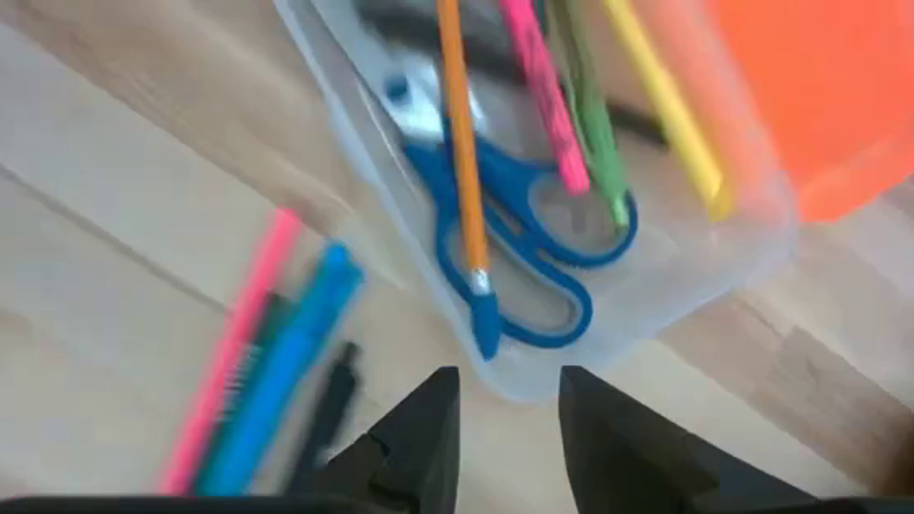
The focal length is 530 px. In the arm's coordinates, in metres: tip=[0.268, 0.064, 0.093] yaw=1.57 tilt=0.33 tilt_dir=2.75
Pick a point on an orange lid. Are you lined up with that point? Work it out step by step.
Orange lid: pixel (851, 115)
Spot straight below the gripper: (450, 327)
Error right in the image ≈ 0.182 m
Error up in the image ≈ 0.095 m
Image right, in the arm's axes = (cos(yaw), sin(yaw)) = (cos(1.57), sin(1.57)) = (0.001, 1.000)
Image up, in the arm's axes = (-sin(yaw), cos(yaw)) = (-1.000, 0.001)
Move = error right * image right + error up * image up = 0.182 * (0.001, 1.000) + 0.095 * (-1.000, 0.001) = (-0.095, 0.182) m
New position = tip + move = (0.268, 0.064) + (-0.095, 0.182) = (0.173, 0.246) m
Length of the move = sqrt((-0.095)^2 + 0.182^2) = 0.205 m
Lined up (within 0.02 m)? 0.205 >= 0.02, so no
